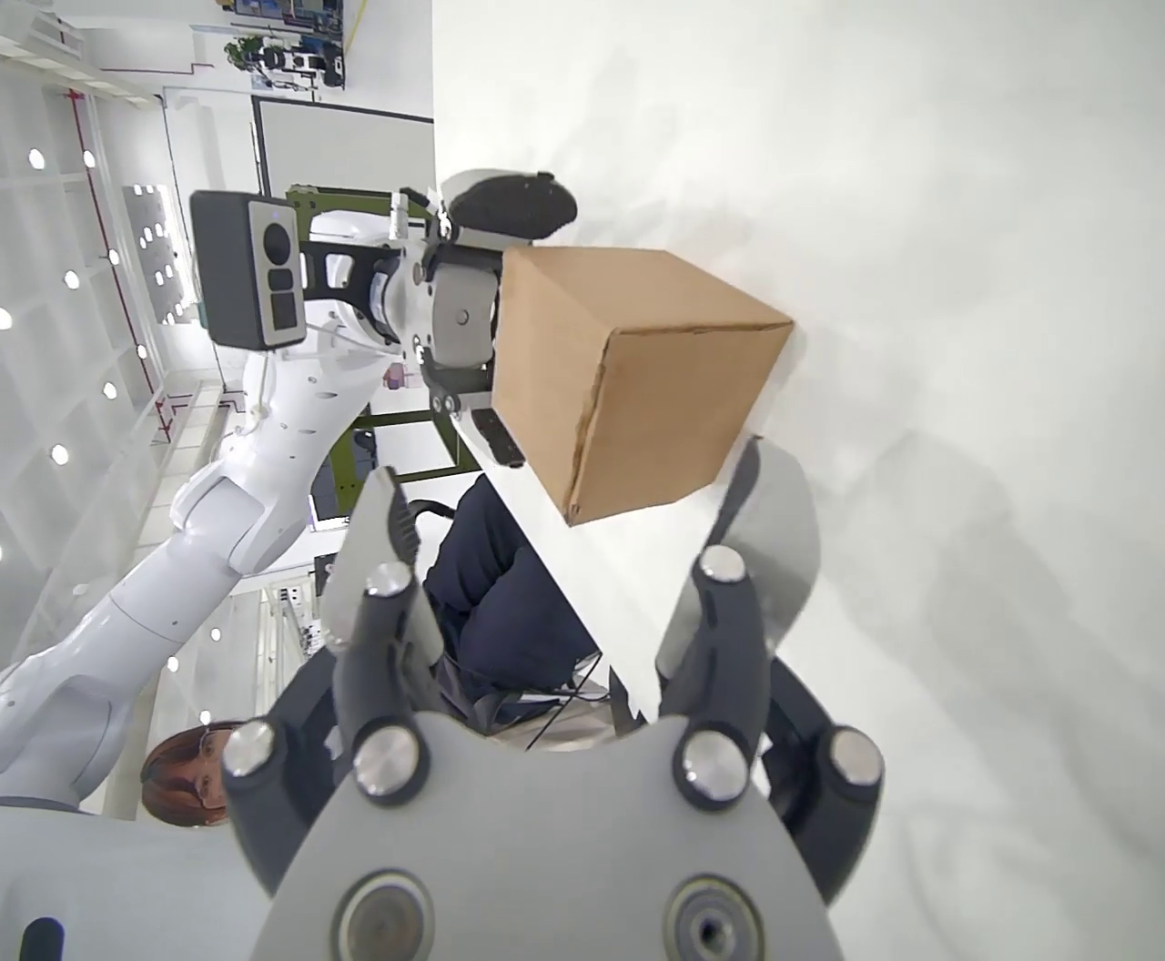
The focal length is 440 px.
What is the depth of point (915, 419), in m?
0.121
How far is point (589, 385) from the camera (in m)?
0.132
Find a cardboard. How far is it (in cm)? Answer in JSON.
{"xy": [633, 369], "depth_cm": 12.9}
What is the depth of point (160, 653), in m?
0.394
